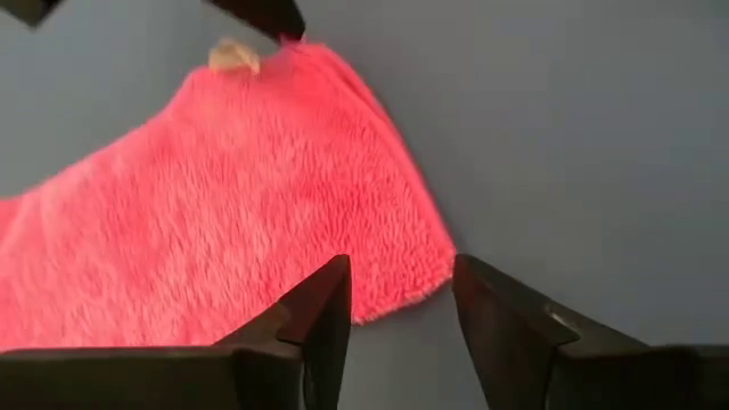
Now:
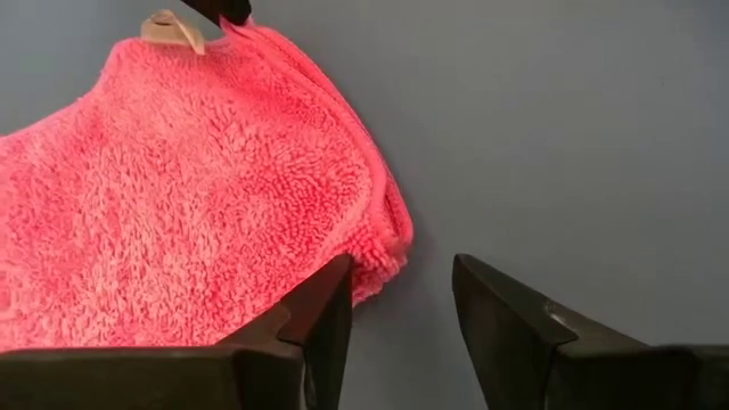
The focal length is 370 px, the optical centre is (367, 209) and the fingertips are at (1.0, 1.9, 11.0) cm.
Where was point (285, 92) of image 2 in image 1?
[331, 106]
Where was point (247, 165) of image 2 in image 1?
[296, 173]
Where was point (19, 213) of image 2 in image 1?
[107, 217]
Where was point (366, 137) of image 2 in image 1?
[401, 146]
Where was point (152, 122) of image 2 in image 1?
[215, 137]
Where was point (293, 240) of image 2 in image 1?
[333, 238]
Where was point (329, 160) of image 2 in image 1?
[367, 166]
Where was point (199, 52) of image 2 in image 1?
[255, 72]
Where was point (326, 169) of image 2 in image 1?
[364, 175]
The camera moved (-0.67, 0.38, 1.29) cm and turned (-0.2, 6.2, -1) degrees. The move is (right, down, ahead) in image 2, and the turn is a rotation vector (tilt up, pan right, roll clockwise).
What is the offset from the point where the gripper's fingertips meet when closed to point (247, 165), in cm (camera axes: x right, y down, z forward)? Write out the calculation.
In image 1: (296, 173)
Lens distortion: small
Without the rotation = (296, 173) rotated by (0.2, -6.2, 1) degrees = (254, 169)
Disparity in x = 254 - 247 = 7 px, too small to triangulate
Depth by eye ≈ 14.6 cm
Right of the camera = (x - centre x) · depth / focal length = (247 - 367) · 14.6 / 370 = -4.7 cm
Down from the camera = (y - centre y) · depth / focal length = (165 - 209) · 14.6 / 370 = -1.7 cm
From the fingertips = (right, down, depth) - fingertips = (-4.7, -1.7, 14.6) - (1.0, 1.9, 11.0) = (-5.7, -3.6, 3.6) cm
Between the fingers? no
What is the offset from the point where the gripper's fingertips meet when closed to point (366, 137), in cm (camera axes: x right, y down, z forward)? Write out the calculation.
In image 1: (401, 146)
Lens distortion: small
Without the rotation = (401, 146) rotated by (0.2, -6.2, 1) degrees = (362, 145)
Disparity in y = 145 - 137 = 8 px, too small to triangulate
Depth by eye ≈ 13.6 cm
Right of the camera = (x - centre x) · depth / focal length = (366 - 367) · 13.6 / 370 = 0.0 cm
Down from the camera = (y - centre y) · depth / focal length = (137 - 209) · 13.6 / 370 = -2.6 cm
From the fingertips = (right, down, depth) - fingertips = (0.0, -2.6, 13.6) - (1.0, 1.9, 11.0) = (-1.0, -4.5, 2.6) cm
Between the fingers? no
